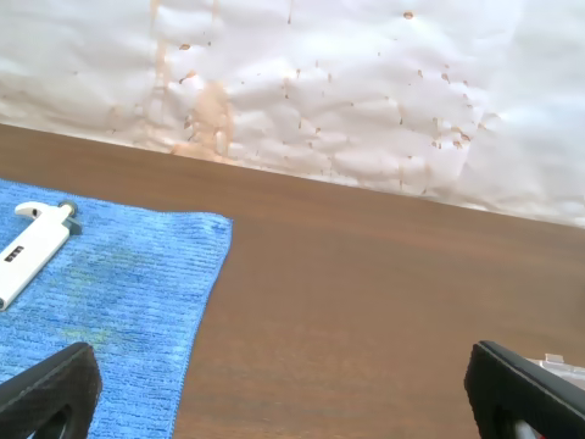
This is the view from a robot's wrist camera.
The left/right displacement of the pipette at pixel 14,264 relative to the tool tip is 22 centimetres left.
The left/right displacement of the cloth at pixel 146,281 relative to the tool tip is 13 centimetres left.
Measured along the approach axis, the fingertips are short of the pipette at pixel 14,264 by 18 centimetres.
The along-axis distance from the fingertips to the cloth at pixel 146,281 works out to 21 centimetres.
